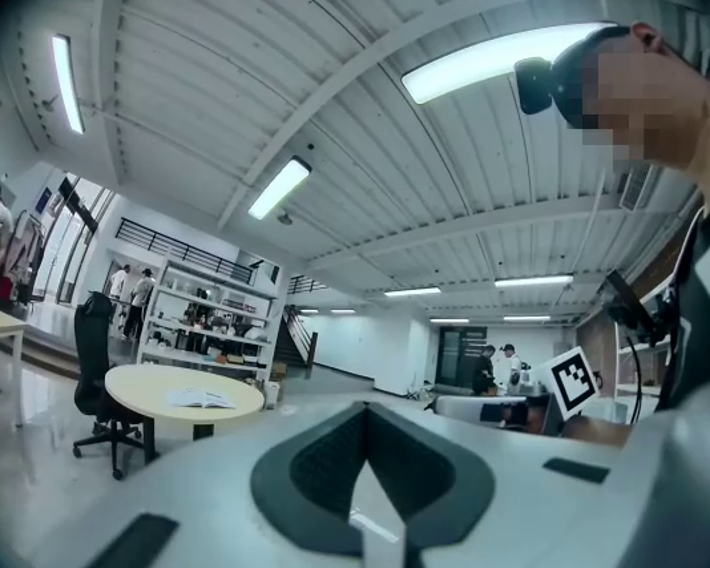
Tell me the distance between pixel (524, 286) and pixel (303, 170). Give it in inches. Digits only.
174.0

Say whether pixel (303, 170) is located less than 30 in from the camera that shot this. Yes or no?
No

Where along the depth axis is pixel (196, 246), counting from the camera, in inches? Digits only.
267.0

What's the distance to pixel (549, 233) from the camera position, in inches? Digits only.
75.7

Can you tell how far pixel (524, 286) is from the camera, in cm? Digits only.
338.0

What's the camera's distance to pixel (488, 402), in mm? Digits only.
171

